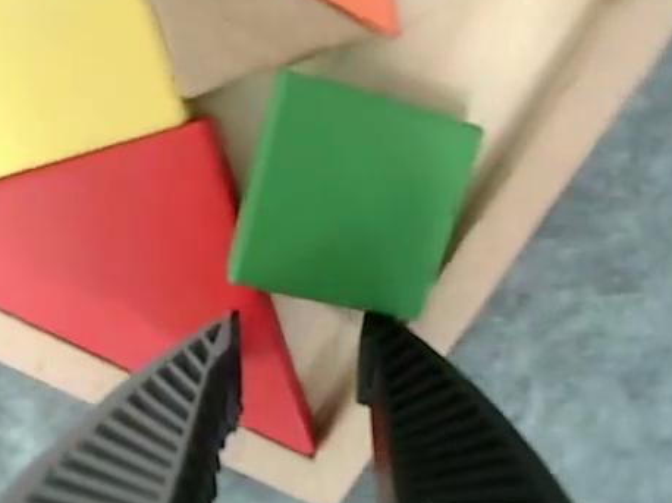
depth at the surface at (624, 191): 11 centimetres
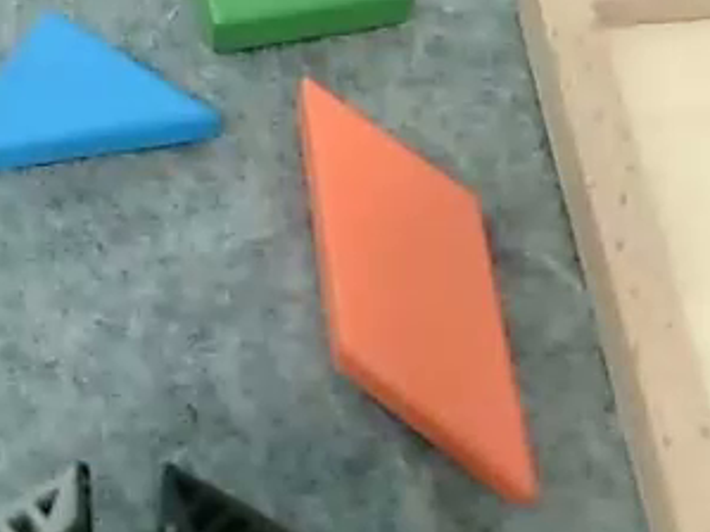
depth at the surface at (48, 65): 16 centimetres
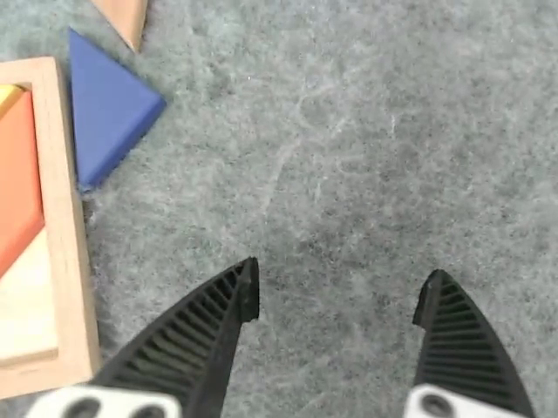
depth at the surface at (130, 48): 16 centimetres
